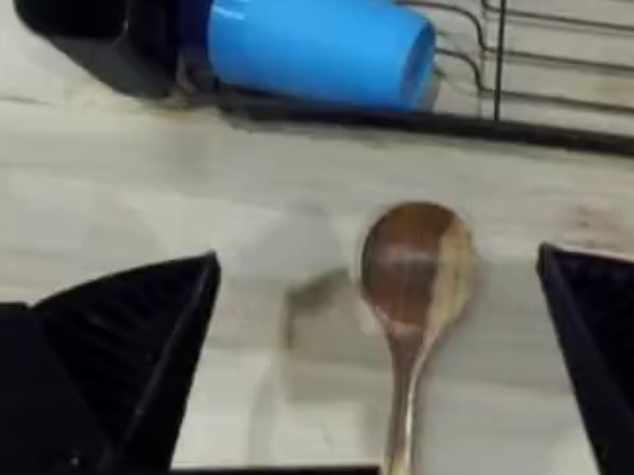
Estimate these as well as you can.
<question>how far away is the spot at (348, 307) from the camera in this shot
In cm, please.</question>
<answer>44 cm</answer>
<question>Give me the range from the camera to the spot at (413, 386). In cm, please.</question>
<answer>43 cm</answer>
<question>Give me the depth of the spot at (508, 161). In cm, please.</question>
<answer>45 cm</answer>
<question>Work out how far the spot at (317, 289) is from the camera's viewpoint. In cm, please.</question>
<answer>44 cm</answer>
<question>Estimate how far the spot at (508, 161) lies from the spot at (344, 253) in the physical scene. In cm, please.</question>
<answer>12 cm</answer>
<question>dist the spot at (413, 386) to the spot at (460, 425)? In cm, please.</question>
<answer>4 cm</answer>
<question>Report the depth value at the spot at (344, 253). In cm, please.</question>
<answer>44 cm</answer>
